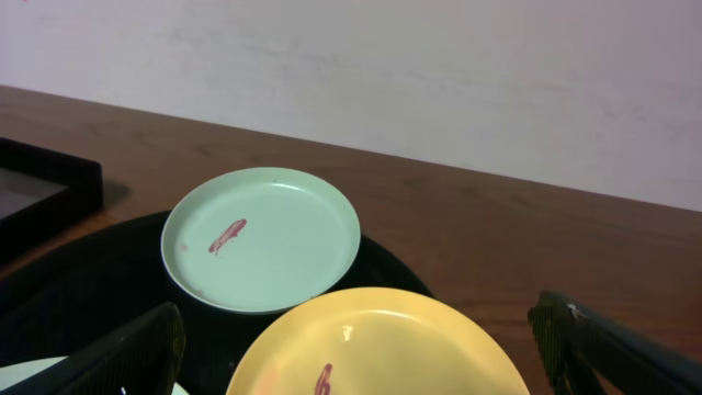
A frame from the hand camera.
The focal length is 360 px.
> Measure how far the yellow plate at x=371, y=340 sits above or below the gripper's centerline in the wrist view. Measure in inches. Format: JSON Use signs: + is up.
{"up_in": -5.5}
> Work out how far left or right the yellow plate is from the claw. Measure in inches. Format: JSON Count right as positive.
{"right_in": 0.7}
